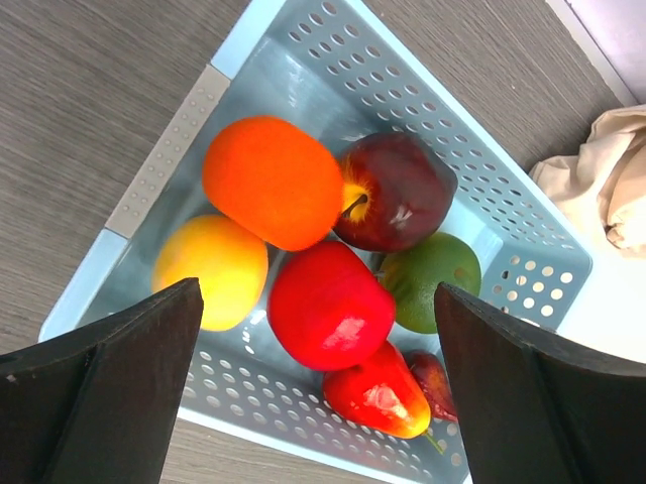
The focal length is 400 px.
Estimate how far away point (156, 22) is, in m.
0.220
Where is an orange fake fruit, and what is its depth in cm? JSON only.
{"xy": [273, 178], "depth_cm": 19.6}
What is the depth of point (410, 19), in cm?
27.6
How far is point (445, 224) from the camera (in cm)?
32.6
